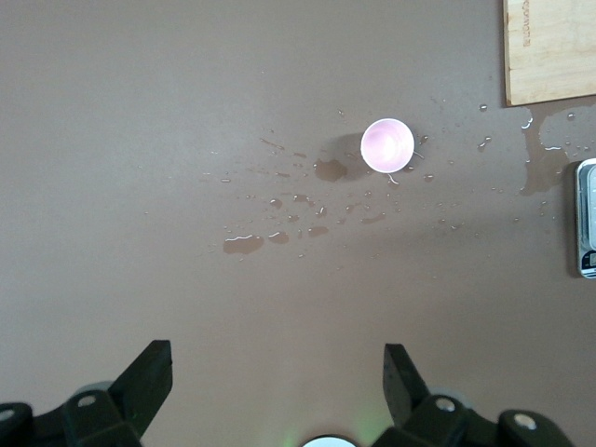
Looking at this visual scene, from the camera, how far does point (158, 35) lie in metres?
0.581

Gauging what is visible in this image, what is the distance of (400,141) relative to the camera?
57.0 centimetres

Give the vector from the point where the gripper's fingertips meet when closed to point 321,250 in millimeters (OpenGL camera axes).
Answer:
(47, 22, -478)

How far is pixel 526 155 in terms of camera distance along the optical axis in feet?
1.970

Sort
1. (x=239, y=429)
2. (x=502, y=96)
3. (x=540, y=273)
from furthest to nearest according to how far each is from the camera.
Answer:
(x=239, y=429) > (x=540, y=273) > (x=502, y=96)

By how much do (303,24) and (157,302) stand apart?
1.790 ft

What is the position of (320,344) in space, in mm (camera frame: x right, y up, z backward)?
(37, -219, -677)

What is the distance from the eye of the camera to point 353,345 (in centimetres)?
67.5

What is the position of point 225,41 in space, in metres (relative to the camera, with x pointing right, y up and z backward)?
(-0.121, 0.301, -0.580)

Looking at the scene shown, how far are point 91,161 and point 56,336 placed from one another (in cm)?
35.0

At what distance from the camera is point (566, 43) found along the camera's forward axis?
21.79 inches

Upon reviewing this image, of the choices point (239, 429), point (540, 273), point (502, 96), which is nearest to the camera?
point (502, 96)

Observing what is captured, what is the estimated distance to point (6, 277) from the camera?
2.202 feet

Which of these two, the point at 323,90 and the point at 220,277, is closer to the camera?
the point at 323,90

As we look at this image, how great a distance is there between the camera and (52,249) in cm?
65.8

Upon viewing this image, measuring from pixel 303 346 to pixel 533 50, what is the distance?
0.627m

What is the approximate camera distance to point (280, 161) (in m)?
0.615

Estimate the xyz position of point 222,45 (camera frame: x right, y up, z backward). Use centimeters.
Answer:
(-12.8, 29.6, -58.1)

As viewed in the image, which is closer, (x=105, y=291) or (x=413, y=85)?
(x=413, y=85)

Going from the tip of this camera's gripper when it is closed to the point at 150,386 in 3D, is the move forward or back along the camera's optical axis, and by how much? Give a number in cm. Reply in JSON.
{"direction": "back", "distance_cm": 3.5}

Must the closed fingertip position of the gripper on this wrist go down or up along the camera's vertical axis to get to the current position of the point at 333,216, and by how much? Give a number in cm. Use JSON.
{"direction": "up", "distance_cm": 8.1}

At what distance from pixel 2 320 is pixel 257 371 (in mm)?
500

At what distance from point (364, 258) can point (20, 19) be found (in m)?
0.693

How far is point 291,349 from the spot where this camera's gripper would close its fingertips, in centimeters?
54.4

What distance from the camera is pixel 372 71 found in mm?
582

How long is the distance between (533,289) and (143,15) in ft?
2.665

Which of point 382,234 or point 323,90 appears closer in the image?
point 323,90
